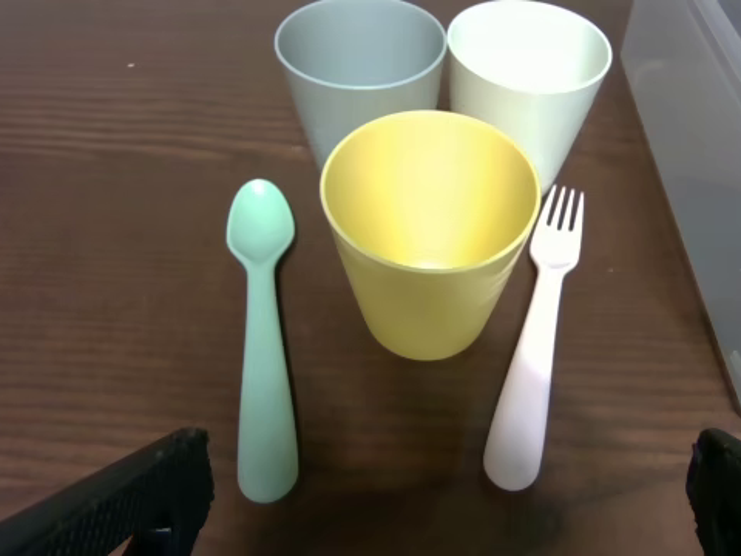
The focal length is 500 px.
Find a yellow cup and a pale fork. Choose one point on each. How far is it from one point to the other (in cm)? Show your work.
Yellow cup: pixel (428, 179), depth ~ 20.8 cm
Pale fork: pixel (517, 434), depth ~ 20.2 cm
Offset in the image plane ~ 11.0 cm
Depth offset = 20.8 - 20.2 = 0.6 cm
Straight-line distance = sqrt(offset in the image plane**2 + depth offset**2) = sqrt(11.0**2 + 0.6**2) = 11.0 cm
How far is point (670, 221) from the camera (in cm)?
28.2
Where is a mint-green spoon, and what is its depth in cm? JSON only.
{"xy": [260, 221], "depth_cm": 25.0}
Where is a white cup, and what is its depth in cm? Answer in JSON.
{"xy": [530, 61], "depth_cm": 26.0}
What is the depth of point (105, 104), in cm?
31.3
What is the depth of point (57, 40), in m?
0.35
